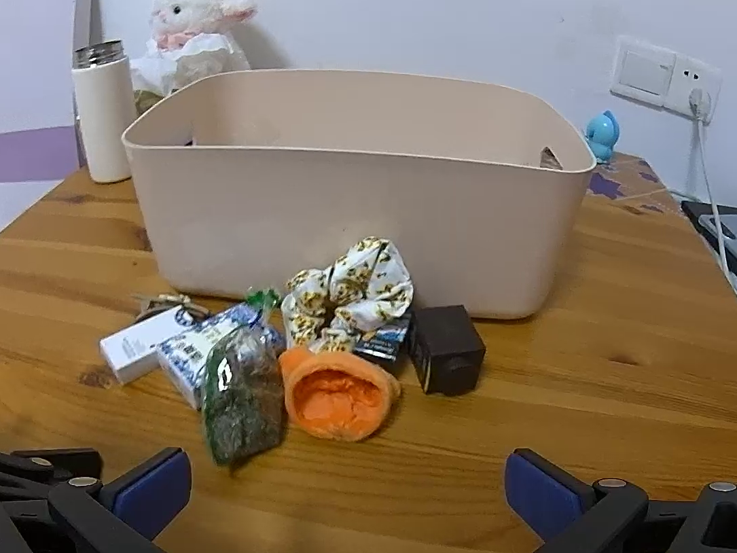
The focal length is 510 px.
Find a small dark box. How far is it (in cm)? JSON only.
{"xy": [446, 347], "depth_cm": 27.3}
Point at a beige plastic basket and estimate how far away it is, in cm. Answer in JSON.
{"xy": [257, 172], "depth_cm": 26.2}
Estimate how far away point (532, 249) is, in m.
0.288
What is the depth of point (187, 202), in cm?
28.2
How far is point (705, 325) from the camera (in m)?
0.352
